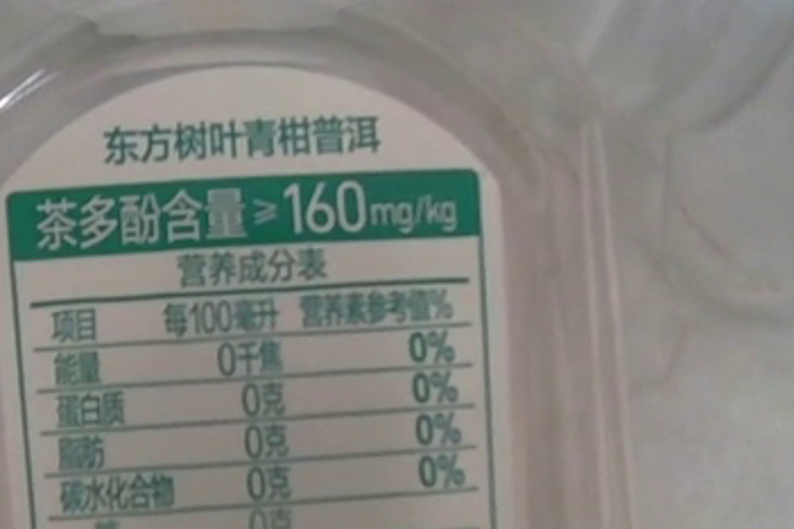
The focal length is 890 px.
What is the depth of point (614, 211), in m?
0.119
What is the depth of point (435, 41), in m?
0.118
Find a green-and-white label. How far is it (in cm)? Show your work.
Position in the image: (252, 310)
Edge pixels: (14, 491), (513, 467)
Size in pixels = √((513 - 14)² + (491 - 467)²) = 500 px
Real size ≈ 3.3 cm
Depth = focal length × real size / size in pixels = 890 × 3.3 / 500 = 5.9 cm
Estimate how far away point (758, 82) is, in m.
0.122
